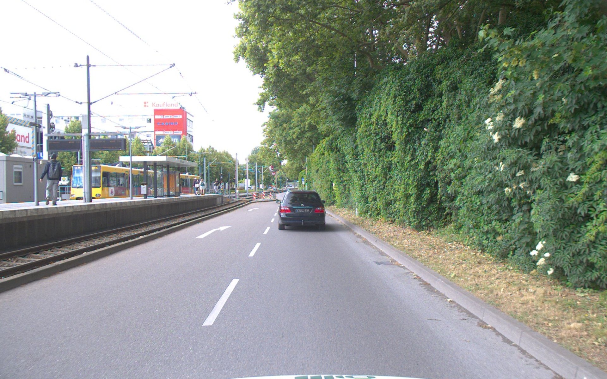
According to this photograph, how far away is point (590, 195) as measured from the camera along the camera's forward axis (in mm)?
6481

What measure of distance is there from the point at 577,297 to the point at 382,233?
9.46 meters

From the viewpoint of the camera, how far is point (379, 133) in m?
17.3

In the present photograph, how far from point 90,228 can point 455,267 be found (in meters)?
16.1

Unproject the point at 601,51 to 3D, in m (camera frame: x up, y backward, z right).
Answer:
(1.59, -6.30, 3.62)

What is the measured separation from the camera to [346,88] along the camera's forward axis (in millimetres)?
20657

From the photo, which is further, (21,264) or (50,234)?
(50,234)

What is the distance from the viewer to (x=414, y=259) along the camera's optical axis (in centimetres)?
1030

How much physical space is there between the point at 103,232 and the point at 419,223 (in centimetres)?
1263

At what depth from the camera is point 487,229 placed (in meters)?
9.83

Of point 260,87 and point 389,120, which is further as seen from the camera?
point 260,87

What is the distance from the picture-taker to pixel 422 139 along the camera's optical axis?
14.6 m

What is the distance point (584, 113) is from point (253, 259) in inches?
283

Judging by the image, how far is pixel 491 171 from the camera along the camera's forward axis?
8.59 metres

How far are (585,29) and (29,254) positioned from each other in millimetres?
13266

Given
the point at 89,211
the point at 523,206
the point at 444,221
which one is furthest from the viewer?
the point at 89,211

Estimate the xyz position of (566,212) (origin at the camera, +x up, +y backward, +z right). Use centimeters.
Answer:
(-32, -669, 338)

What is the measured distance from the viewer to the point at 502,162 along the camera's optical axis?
767 centimetres

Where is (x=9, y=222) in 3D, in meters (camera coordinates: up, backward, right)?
(-0.91, -13.70, -8.03)

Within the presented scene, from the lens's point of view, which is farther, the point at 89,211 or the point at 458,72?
the point at 89,211

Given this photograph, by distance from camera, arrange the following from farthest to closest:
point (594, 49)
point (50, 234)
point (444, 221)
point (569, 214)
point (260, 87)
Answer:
point (260, 87) → point (50, 234) → point (444, 221) → point (569, 214) → point (594, 49)

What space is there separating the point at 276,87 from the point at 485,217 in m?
24.5

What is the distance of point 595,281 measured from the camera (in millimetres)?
6779
